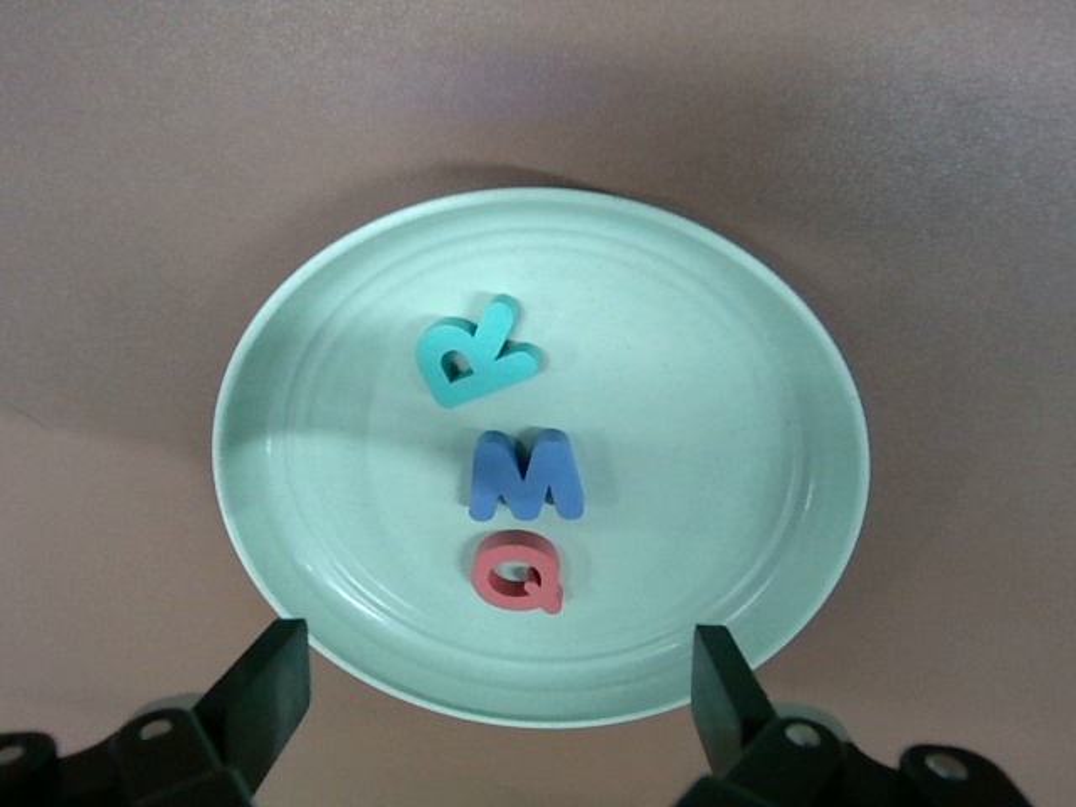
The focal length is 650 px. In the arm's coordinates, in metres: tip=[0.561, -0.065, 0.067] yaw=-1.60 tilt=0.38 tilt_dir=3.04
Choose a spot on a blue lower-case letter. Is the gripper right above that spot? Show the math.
Blue lower-case letter: pixel (550, 478)
Where the gripper would land: (517, 513)
Error right in the image ≈ 0.012 m
Error up in the image ≈ 0.013 m
Image right, in the arm's axes = (cos(yaw), sin(yaw)) = (cos(-1.60), sin(-1.60)) = (-0.029, -1.000)
Image up, in the arm's axes = (-sin(yaw), cos(yaw)) = (1.000, -0.029)
Move = error right · image right + error up · image up = 0.012 · (-0.029, -1.000) + 0.013 · (1.000, -0.029) = (0.013, -0.012) m
Goal = tip + move = (0.561, -0.065) + (0.013, -0.012) = (0.574, -0.077) m
Length of the move = √(0.013² + (-0.012)²) = 0.018 m
Lined up (within 0.02 m)? 0.018 < 0.02, so yes
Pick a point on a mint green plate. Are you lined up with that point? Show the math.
Mint green plate: pixel (700, 394)
Where the gripper would land: (517, 513)
Error right in the image ≈ 0.059 m
Error up in the image ≈ 0.041 m
Image right, in the arm's axes = (cos(yaw), sin(yaw)) = (cos(-1.60), sin(-1.60)) = (-0.029, -1.000)
Image up, in the arm's axes = (-sin(yaw), cos(yaw)) = (1.000, -0.029)
Move = error right · image right + error up · image up = 0.059 · (-0.029, -1.000) + 0.041 · (1.000, -0.029) = (0.039, -0.060) m
Goal = tip + move = (0.561, -0.065) + (0.039, -0.060) = (0.600, -0.125) m
Length of the move = √(0.039² + (-0.060)²) = 0.072 m
Lined up (within 0.02 m)? 0.072 ≥ 0.02, so no
